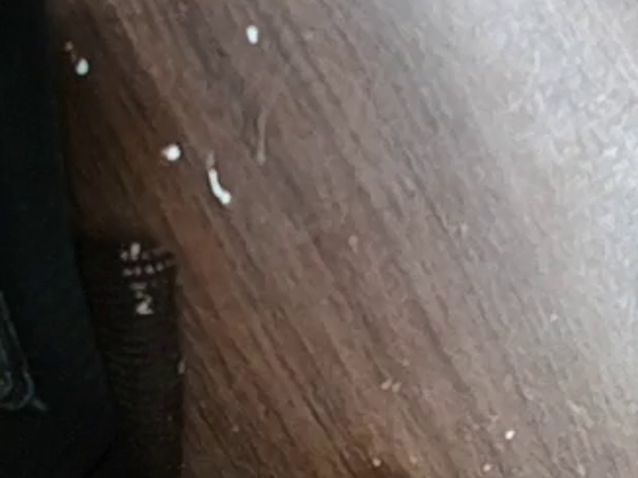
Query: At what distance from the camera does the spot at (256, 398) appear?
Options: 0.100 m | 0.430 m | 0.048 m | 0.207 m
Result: 0.100 m
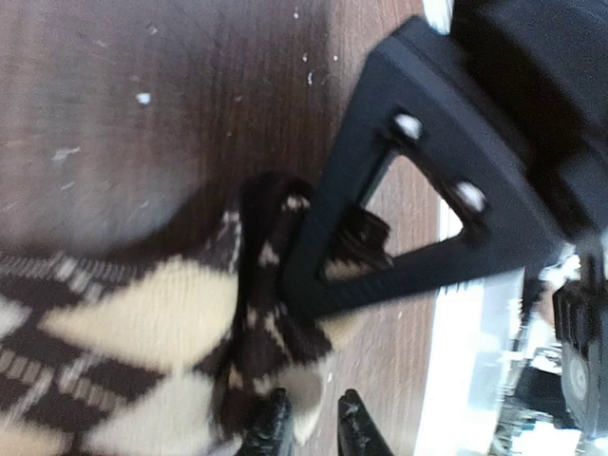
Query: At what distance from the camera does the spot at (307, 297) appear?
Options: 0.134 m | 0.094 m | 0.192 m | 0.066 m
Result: 0.094 m
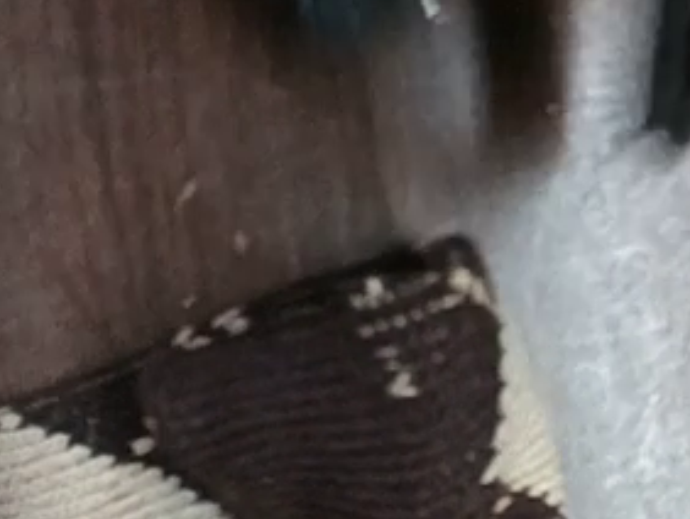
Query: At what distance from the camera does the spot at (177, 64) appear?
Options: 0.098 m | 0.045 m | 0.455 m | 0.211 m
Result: 0.098 m
